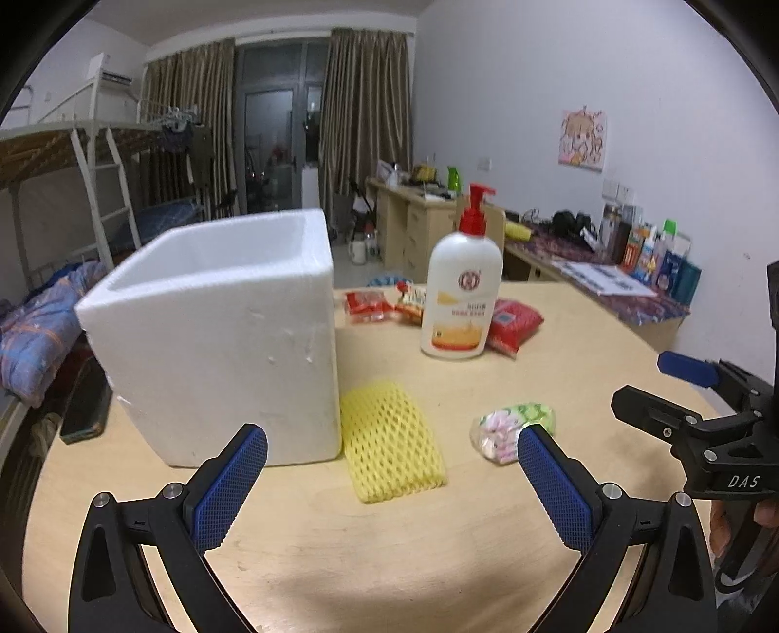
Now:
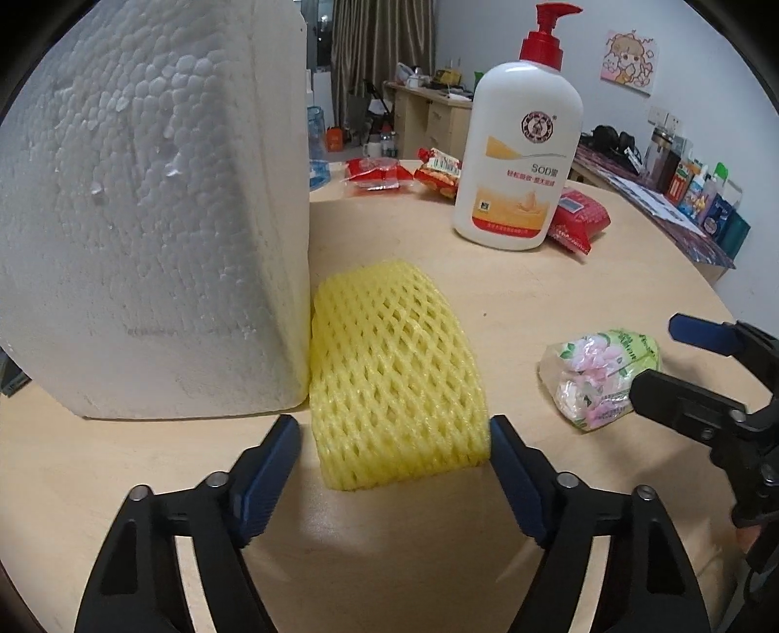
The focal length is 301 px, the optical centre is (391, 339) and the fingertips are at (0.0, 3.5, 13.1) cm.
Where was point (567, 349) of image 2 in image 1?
[483, 420]
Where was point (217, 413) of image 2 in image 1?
[290, 463]
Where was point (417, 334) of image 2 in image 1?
[399, 422]
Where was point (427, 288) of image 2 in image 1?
[404, 396]
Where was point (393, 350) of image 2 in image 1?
[388, 430]
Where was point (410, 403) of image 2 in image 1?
[399, 454]
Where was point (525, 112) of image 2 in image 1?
[460, 272]
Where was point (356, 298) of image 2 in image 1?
[365, 404]
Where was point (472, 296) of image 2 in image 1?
[432, 395]
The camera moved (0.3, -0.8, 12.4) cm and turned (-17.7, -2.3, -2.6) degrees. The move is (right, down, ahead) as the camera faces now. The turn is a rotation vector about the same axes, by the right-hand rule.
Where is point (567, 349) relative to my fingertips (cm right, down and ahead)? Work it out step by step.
Same point in image 1: (483, 420)
Lens distortion: too large to triangulate
Depth ≈ 12.7 cm
Right of the camera ≈ 8.5 cm
Down from the camera ≈ 0.5 cm
From the fingertips = (right, down, depth) − fingertips = (8.5, 0.5, 12.7) − (0.0, 3.5, 13.1) = (8.5, -3.0, -0.4) cm
Between the fingers? no
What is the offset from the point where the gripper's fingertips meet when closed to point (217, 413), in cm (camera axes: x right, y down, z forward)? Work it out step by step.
Same point in image 1: (290, 463)
Lens distortion: too large to triangulate
Depth ≈ 11.7 cm
Right of the camera ≈ -7.9 cm
Down from the camera ≈ 3.4 cm
From the fingertips = (right, down, depth) − fingertips = (-7.9, 3.4, 11.7) − (0.0, 3.5, 13.1) = (-7.9, -0.1, -1.4) cm
Between the fingers? no
